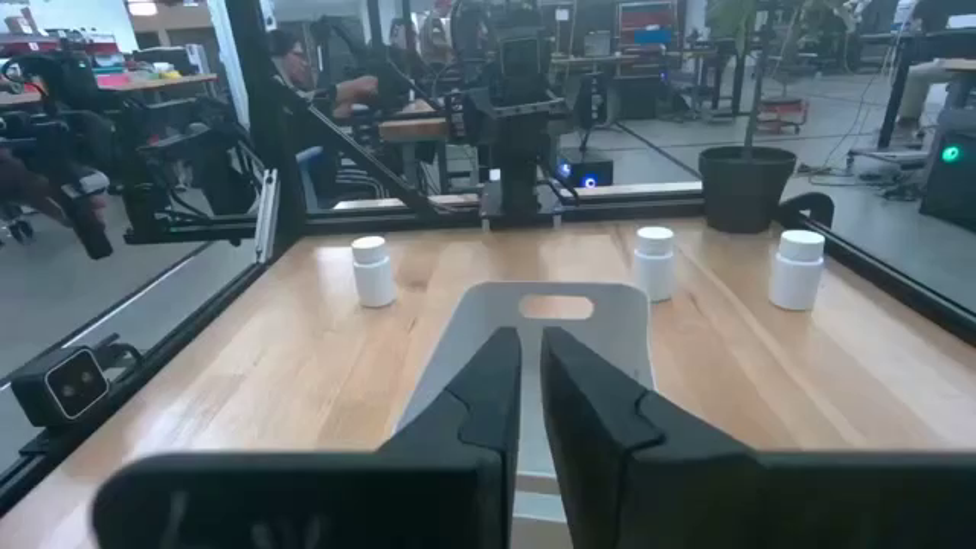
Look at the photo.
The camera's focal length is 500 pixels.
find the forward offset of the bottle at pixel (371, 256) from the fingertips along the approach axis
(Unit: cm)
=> 40.3 cm.
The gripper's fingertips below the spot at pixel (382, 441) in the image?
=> No.
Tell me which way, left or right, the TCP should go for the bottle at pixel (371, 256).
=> Left.
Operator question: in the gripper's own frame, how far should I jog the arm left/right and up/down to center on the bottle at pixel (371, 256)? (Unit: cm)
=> 13.5 cm left, then 11.1 cm down.
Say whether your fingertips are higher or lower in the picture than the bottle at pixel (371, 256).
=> Lower.
